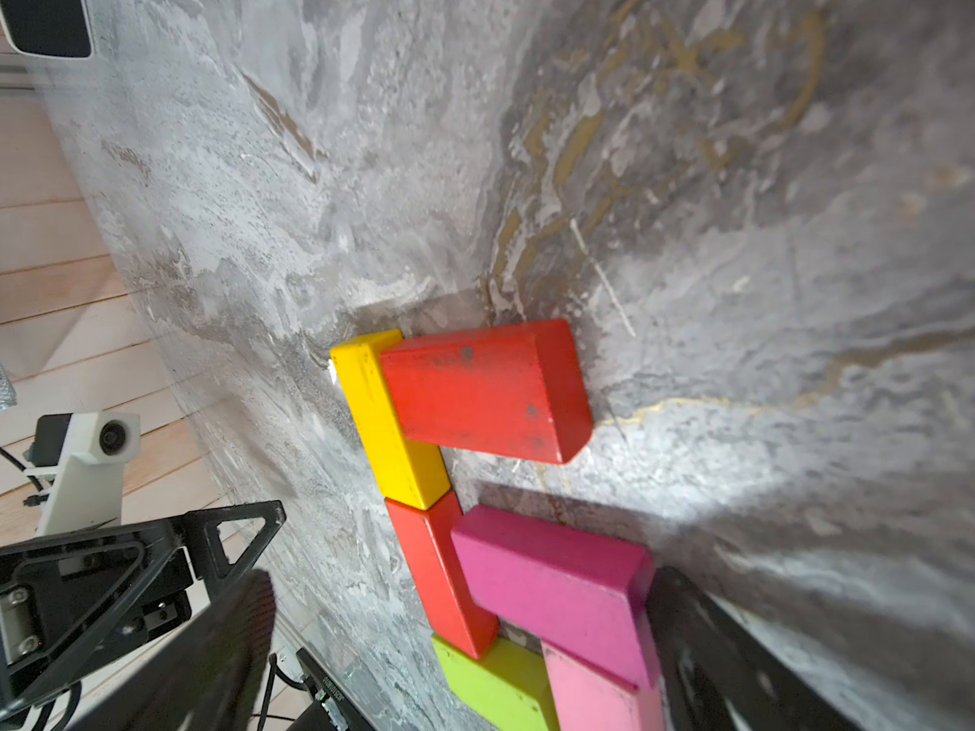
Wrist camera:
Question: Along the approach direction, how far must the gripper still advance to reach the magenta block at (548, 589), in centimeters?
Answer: 1.1 cm

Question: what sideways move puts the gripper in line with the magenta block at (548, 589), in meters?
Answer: right: 0.022 m

